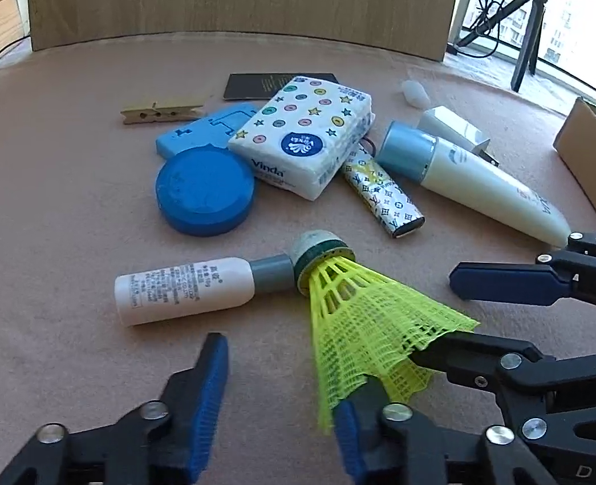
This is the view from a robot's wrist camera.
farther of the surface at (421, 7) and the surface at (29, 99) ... the surface at (421, 7)
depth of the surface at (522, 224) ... 20 centimeters
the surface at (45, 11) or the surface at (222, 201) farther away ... the surface at (45, 11)
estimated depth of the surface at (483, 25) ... 44 centimeters
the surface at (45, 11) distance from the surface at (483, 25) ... 68 centimeters
